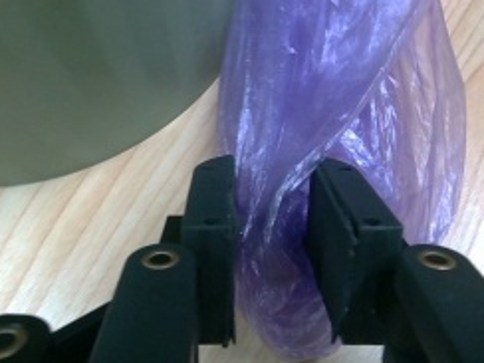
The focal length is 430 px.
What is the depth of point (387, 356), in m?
0.078
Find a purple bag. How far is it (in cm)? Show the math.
Position in the image: (342, 84)
Edges: (233, 154), (463, 154)
Size in the image = 463 - 233 = 230 px
Real size ≈ 6.2 cm
Depth = focal length * real size / size in the image = 430 * 6.2 / 230 = 11.6 cm
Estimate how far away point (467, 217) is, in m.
0.115
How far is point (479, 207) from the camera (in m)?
0.120
